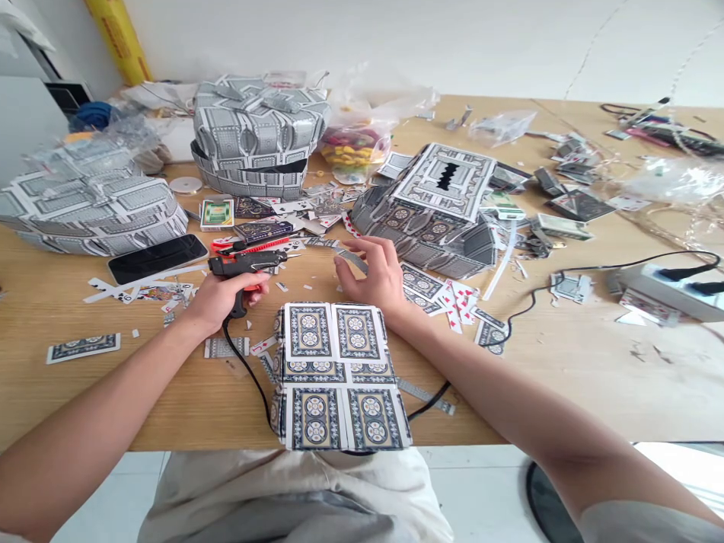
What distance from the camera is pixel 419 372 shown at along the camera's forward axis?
0.356 m

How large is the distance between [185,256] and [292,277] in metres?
0.226

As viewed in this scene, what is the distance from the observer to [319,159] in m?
0.544

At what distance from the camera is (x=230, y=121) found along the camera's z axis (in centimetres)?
29.2

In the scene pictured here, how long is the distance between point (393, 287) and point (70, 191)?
477 millimetres

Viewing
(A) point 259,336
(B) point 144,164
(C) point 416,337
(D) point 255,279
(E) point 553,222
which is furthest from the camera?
(E) point 553,222

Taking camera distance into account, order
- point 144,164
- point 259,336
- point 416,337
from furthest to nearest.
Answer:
1. point 144,164
2. point 416,337
3. point 259,336

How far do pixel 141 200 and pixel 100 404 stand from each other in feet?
1.054

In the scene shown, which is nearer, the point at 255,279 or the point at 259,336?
the point at 255,279

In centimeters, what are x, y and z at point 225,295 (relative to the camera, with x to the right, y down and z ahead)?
(-15.1, 3.7, 24.0)

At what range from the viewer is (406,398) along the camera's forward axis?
0.331 m

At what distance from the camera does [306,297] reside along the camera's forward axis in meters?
0.365

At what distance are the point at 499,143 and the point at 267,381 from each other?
97.2cm

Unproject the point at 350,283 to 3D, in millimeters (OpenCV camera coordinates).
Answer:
(-17, 21, 340)

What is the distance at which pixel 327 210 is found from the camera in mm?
458

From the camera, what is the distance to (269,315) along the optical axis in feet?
1.080

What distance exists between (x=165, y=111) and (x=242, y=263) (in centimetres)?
74.6

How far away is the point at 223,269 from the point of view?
0.255 m

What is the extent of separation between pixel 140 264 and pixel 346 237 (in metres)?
0.385

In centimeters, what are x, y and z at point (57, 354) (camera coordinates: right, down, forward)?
(-37.8, 14.4, 20.0)

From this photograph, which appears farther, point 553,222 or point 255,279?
point 553,222

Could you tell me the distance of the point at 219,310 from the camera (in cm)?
24.1

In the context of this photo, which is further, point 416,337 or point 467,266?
point 467,266
